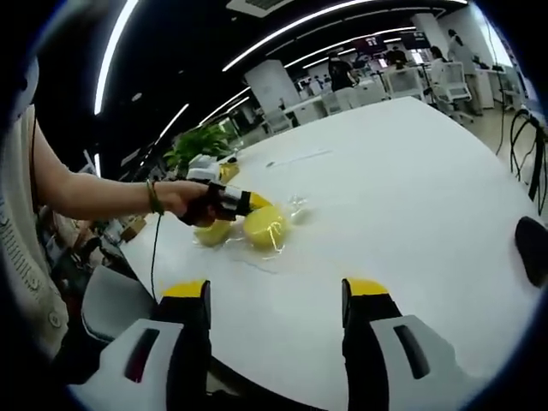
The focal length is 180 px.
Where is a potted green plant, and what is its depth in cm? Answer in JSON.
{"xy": [206, 140], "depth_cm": 88.9}
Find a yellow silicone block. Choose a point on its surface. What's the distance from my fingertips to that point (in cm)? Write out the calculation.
Where the fingertips would meet: at (290, 276), depth ≈ 12.8 cm
Yellow silicone block: at (265, 226), depth ≈ 30.1 cm
Forward = object depth - fingertip depth = 30.1 - 12.8 = 17.3 cm
Right of the fingertips ≈ -2.7 cm
Down from the fingertips ≈ -1.6 cm
Distance = sqrt(forward^2 + right^2 + down^2) = sqrt(17.3^2 + (-2.7)^2 + (-1.6)^2) = 17.6 cm
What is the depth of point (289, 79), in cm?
449.4
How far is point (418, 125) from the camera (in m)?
0.387
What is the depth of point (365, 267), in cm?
18.9
